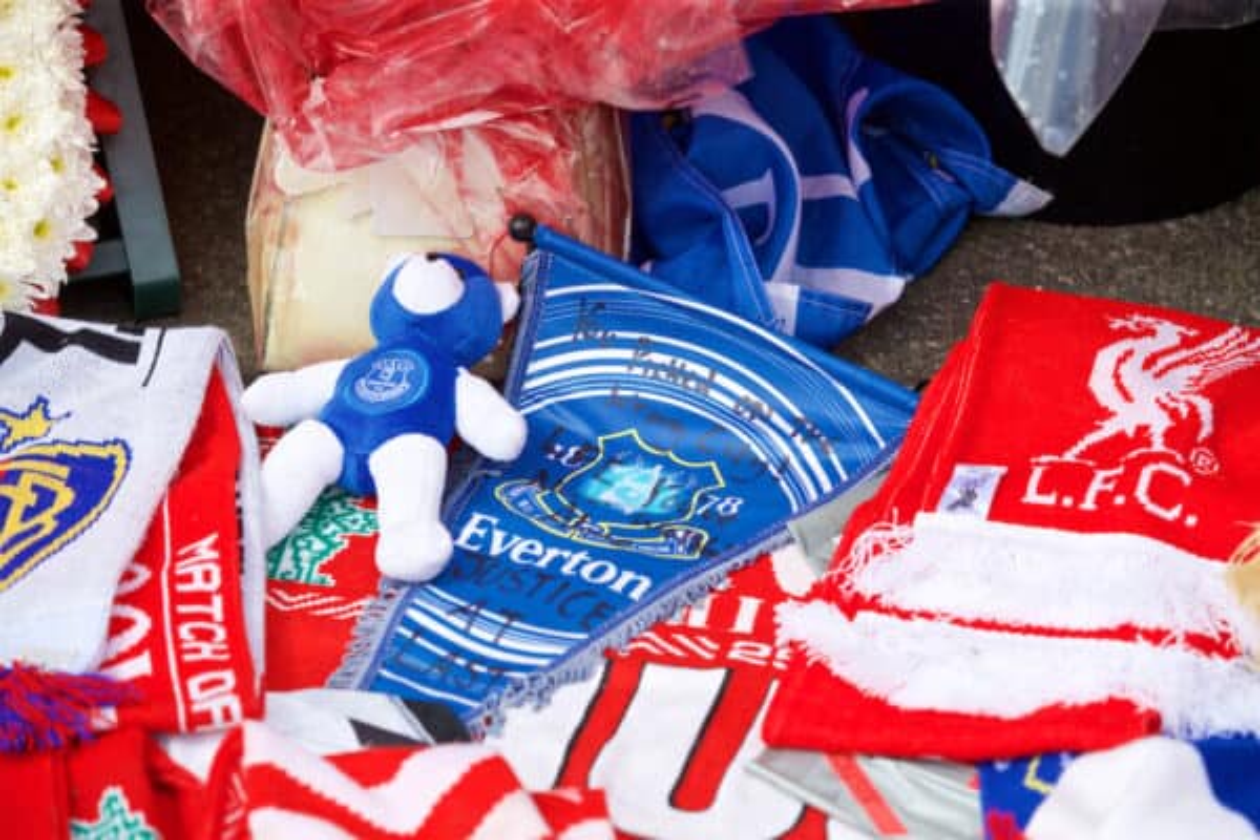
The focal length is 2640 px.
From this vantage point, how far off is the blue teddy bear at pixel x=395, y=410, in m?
1.530 m.

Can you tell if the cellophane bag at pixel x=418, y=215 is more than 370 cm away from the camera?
No.

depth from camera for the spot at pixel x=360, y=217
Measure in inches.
65.4 in.

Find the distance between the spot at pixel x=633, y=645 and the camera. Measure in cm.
142.0 cm.

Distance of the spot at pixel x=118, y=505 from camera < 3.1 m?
Yes.

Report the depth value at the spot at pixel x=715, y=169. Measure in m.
1.720 m.

